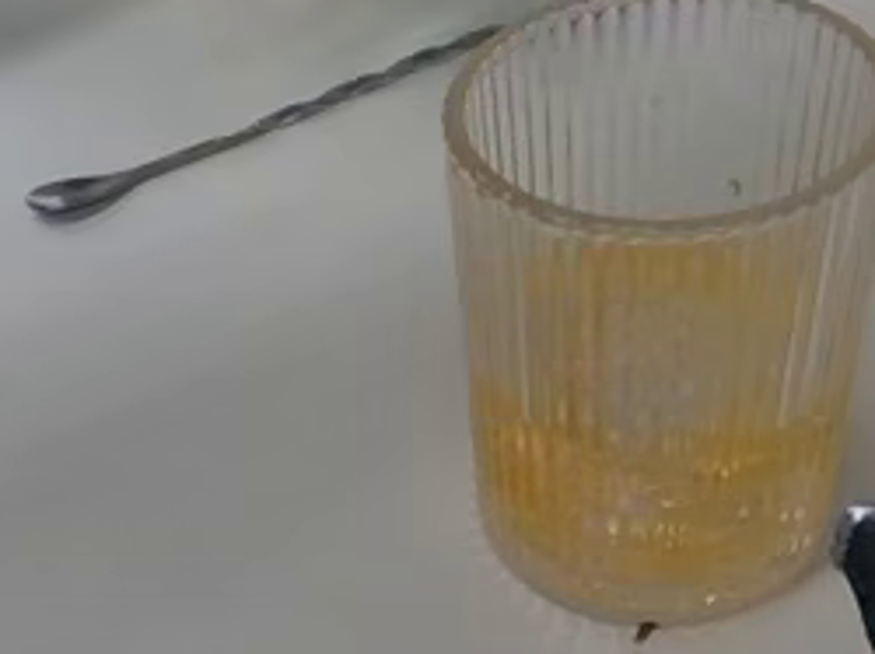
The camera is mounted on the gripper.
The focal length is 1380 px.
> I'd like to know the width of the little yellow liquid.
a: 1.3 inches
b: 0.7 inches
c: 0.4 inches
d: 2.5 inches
d
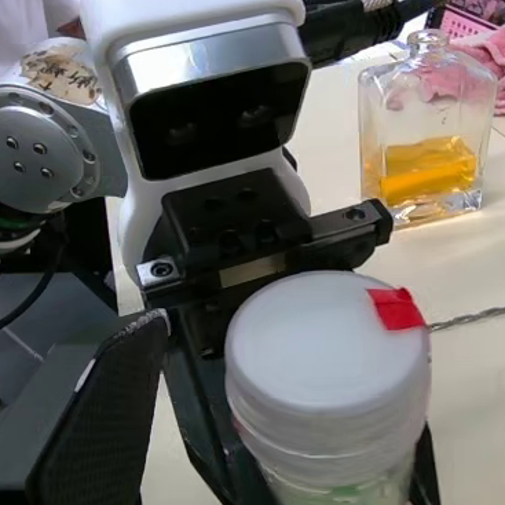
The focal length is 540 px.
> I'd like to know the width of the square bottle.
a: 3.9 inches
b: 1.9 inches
a
